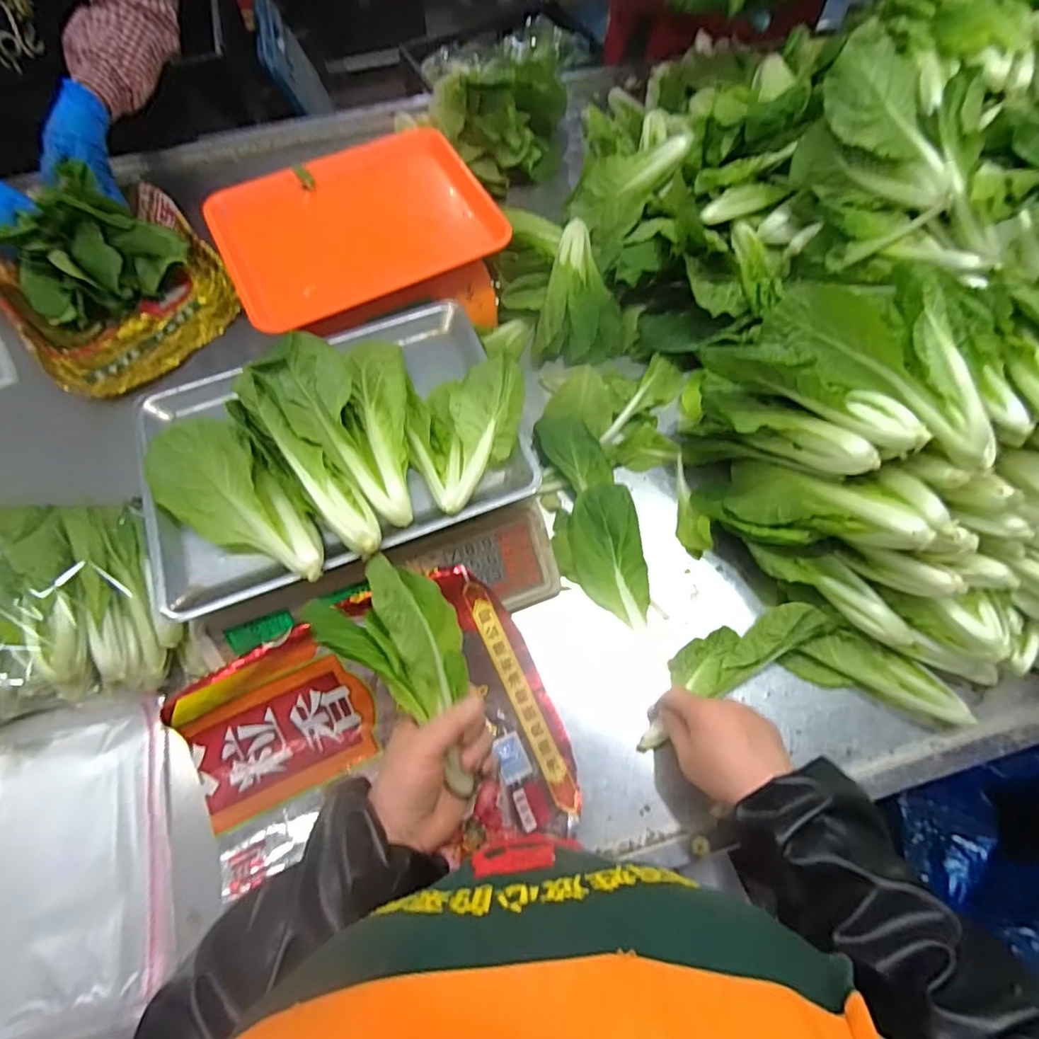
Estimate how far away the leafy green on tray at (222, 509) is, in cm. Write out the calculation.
Endpoints: (187, 418), (310, 582)
True span ≈ 18.1 cm
Span in the image = √((310 - 187)² + (582 - 418)²) = 205 px
Focal length ≈ 560 px
Depth = focal length × true span / span in the image = 560 × 18.1 / 205 = 49.4 cm
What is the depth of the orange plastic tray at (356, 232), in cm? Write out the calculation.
Endpoints: (207, 226), (511, 226)
True span ≈ 35.1 cm
Span in the image = 511 - 207 = 304 px
Depth = focal length × true span / span in the image = 560 × 35.1 / 304 = 64.7 cm
